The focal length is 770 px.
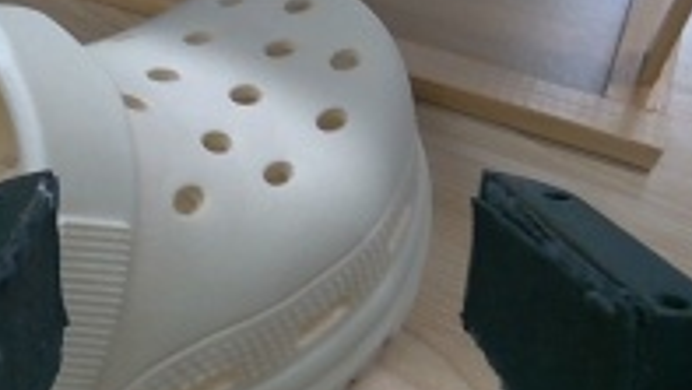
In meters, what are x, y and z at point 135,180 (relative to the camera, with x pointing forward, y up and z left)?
(0.139, 0.003, 0.040)

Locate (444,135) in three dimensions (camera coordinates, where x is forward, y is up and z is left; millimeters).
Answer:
(284, 21, -33)

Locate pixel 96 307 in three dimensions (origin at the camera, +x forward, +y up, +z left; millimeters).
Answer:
(121, -19, 41)

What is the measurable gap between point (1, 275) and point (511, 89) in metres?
0.244

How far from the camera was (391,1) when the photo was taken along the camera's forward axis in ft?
1.074

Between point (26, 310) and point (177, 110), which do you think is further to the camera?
point (177, 110)

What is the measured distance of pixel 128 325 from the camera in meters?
0.149

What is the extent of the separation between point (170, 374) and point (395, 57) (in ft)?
0.353

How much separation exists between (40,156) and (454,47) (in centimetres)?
22.6

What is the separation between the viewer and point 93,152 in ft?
0.434

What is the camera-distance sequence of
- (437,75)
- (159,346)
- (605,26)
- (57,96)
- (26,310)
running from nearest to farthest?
(26,310), (57,96), (159,346), (437,75), (605,26)

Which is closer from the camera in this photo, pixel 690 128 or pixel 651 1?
pixel 690 128

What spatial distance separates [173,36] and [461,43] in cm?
14.1

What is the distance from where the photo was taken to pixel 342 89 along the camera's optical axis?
200 mm

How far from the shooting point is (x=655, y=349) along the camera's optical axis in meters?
0.076

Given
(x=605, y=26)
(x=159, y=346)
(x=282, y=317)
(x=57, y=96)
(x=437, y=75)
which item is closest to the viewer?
(x=57, y=96)

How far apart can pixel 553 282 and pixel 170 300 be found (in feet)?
0.300

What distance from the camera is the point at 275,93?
0.642ft

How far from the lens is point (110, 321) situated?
0.125 meters

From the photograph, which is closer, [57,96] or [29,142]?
[29,142]

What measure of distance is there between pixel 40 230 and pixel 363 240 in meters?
0.111

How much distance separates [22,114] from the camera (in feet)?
0.381

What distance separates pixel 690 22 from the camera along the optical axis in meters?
0.344
